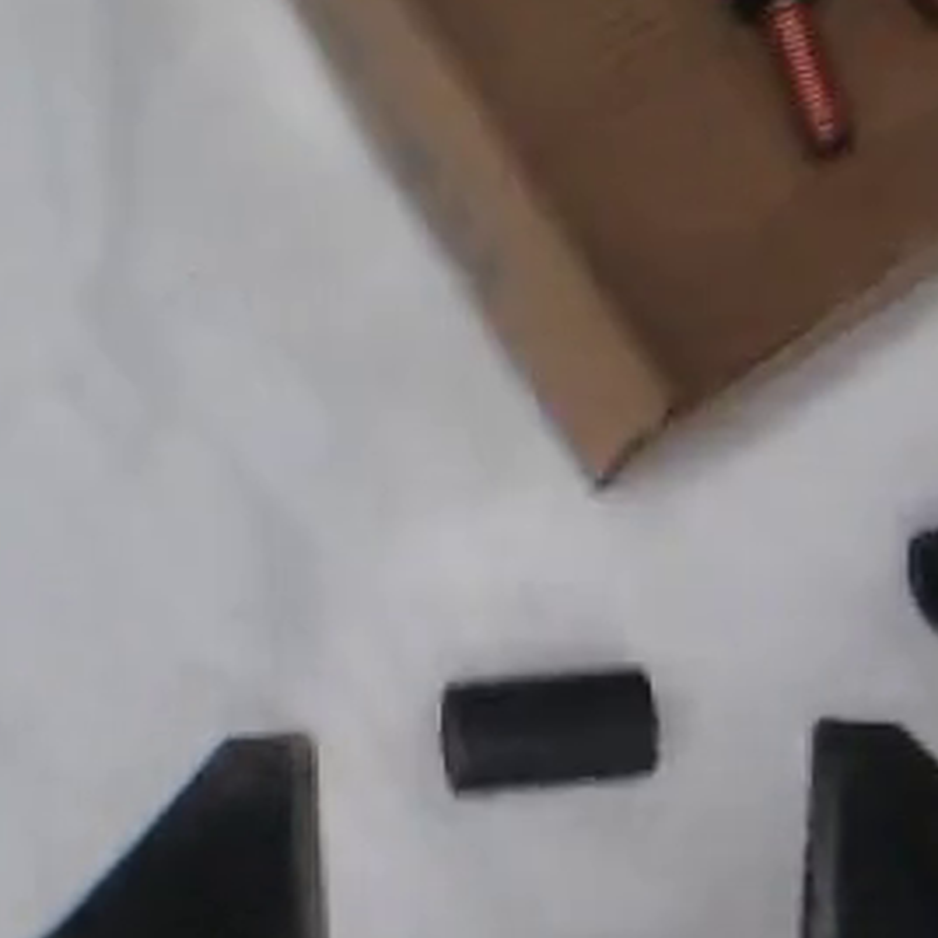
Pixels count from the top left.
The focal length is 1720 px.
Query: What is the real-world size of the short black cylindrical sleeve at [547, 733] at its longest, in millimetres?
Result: 34 mm
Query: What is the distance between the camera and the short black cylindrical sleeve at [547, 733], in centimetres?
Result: 26.3 cm
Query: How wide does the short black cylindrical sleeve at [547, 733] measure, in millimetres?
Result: 17 mm
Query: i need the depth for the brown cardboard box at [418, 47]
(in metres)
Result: 0.243 m
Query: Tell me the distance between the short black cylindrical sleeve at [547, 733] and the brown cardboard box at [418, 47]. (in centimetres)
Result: 10.4 cm
